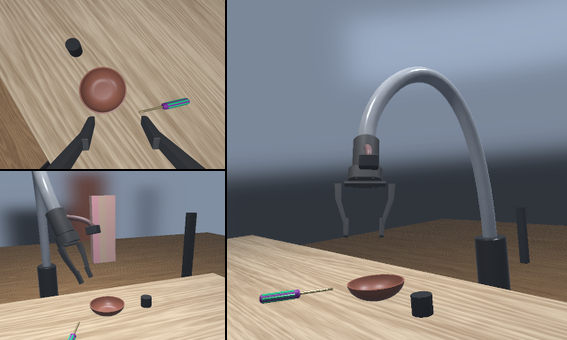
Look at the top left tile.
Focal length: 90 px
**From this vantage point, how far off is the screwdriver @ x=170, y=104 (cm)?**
Roughly 22.9 cm.

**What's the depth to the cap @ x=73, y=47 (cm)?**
Roughly 22.1 cm.

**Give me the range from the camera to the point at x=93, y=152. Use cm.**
Roughly 20.4 cm.

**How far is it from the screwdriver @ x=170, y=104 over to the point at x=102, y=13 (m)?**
Roughly 0.324 m.

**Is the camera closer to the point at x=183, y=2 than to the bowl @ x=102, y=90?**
No.

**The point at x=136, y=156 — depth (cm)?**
Roughly 21.2 cm.

